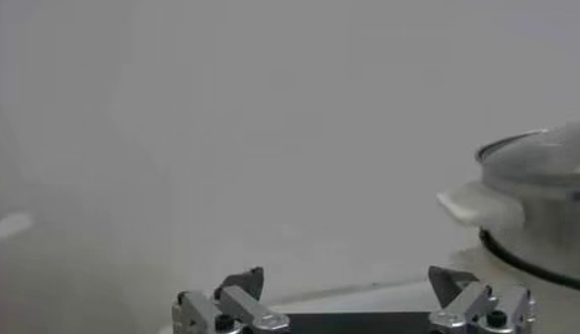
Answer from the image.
Report the depth value at point (445, 21).
55.1 centimetres from the camera.
Range to point (160, 120)?
About 61.1 centimetres from the camera.
How far are point (160, 120) and point (269, 33) from each other?
roughly 20.0 centimetres
How far from the camera would you say point (415, 11) is?
I'd estimate 55.4 centimetres.
Determine the additional camera distance of point (28, 287) over point (544, 34).
12.5 centimetres farther.
What is the depth value of point (401, 177)?
It's 58.9 centimetres away.
If I'm looking through this camera, how far away is point (269, 33)?
Depth: 57.8 centimetres.
